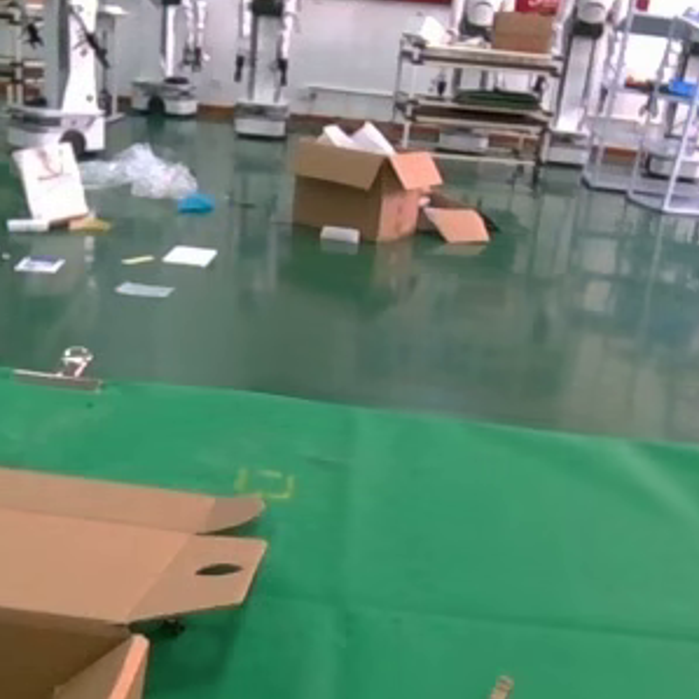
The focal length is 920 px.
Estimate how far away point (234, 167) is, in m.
5.291
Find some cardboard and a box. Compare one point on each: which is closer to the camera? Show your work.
Cardboard: at (520, 31), depth ~ 545.4 cm
Box: at (363, 190), depth ~ 410.7 cm
Compare the depths: 410.7 < 545.4
Closer: box
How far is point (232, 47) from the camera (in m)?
5.869
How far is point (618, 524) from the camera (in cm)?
61.5
